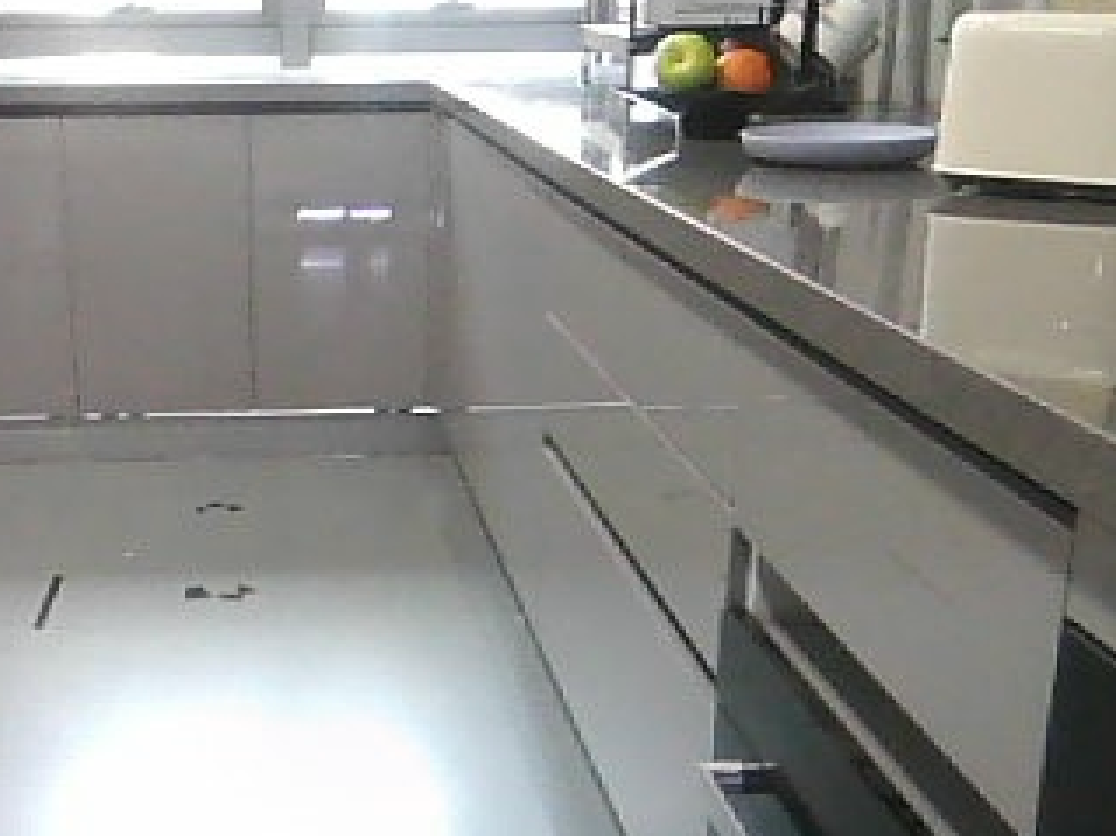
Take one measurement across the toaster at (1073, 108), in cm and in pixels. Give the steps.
Real size ≈ 14.4 cm
Edge pixels: (1069, 190), (1079, 15)
Size in the image = √((1079 - 1069)² + (190 - 15)²) = 175 px
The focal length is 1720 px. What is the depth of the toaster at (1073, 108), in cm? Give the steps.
Distance from the camera = focal length · real size / size in the image = 1720 · 14.4 / 175 = 141.5 cm
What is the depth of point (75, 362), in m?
3.67
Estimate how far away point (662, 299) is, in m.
1.59
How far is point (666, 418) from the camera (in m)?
1.61
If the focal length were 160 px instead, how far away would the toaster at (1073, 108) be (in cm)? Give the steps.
Distance from the camera = focal length · real size / size in the image = 160 · 14.4 / 175 = 13.2 cm
